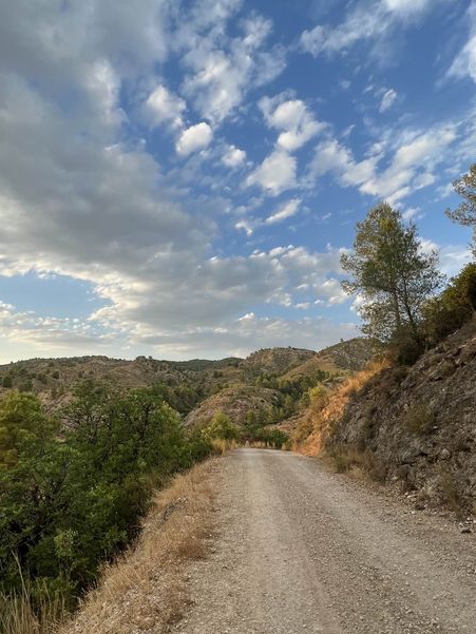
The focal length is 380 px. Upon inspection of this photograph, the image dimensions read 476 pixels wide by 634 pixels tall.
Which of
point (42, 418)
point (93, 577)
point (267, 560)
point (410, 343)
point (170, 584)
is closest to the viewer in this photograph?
point (170, 584)

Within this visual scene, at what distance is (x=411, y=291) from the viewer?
19.6 m

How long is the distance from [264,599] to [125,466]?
10181mm

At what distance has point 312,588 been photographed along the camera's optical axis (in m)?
5.00

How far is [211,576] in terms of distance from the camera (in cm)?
552

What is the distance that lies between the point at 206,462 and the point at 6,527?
1252 centimetres

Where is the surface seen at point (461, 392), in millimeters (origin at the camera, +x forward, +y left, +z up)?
(11111, -6472, -2313)

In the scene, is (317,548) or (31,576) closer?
(317,548)

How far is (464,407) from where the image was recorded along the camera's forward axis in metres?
10.5

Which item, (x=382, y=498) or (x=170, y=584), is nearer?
(x=170, y=584)

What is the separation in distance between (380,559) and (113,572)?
4589 millimetres

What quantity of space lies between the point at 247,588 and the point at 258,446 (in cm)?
3573

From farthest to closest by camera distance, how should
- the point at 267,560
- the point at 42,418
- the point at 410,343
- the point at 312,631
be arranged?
the point at 42,418, the point at 410,343, the point at 267,560, the point at 312,631

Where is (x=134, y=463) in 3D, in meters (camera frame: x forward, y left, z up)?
(13.52, 3.90, -5.59)

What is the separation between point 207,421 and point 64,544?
45176mm

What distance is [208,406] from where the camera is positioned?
68.4 metres

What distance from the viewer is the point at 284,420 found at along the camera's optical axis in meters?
57.0

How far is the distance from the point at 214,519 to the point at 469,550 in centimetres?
519

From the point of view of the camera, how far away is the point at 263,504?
33.0 ft

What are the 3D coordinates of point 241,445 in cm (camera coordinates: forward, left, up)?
(3954, -26, -1417)

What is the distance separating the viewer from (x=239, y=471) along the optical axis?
16.5 metres

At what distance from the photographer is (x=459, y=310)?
1656cm

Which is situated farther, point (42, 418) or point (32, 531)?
point (42, 418)
